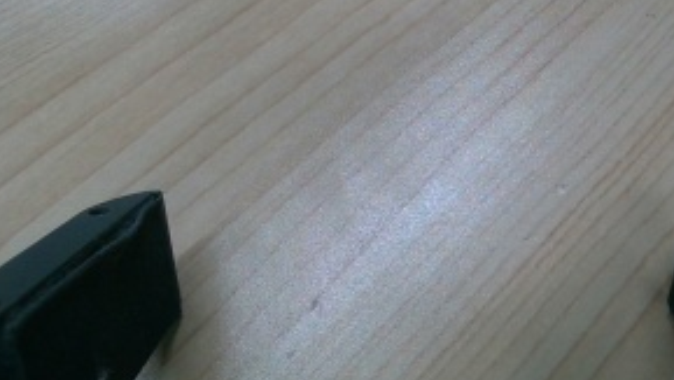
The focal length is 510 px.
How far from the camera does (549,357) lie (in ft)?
0.29

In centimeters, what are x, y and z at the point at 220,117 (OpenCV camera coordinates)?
(-2.5, -1.6, 11.7)

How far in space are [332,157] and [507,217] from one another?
3.9 cm

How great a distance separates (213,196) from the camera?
10.8 centimetres

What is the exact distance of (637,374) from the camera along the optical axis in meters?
0.09

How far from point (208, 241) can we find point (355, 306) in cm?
3.3

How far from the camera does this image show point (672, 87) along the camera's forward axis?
0.11 metres

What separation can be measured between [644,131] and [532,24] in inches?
1.47

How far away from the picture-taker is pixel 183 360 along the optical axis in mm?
95

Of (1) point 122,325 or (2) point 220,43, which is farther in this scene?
(2) point 220,43

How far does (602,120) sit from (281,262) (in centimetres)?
7.7

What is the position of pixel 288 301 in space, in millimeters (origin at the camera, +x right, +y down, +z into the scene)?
(-9, 22, 97)

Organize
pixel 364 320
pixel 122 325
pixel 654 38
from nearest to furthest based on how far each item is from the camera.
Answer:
pixel 122 325, pixel 364 320, pixel 654 38

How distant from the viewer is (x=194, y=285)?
101mm

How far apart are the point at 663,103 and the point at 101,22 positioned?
134mm

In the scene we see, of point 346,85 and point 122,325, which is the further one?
point 346,85

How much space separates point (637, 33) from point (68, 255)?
0.417 ft

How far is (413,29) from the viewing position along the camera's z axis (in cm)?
12.3

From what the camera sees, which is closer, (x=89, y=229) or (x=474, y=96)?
(x=89, y=229)

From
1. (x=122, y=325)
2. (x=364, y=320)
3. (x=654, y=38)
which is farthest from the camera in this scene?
(x=654, y=38)

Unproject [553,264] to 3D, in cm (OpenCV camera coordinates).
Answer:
(4.3, 1.5, 9.6)

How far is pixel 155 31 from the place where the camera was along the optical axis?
0.423 feet

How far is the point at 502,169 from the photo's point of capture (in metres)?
0.10
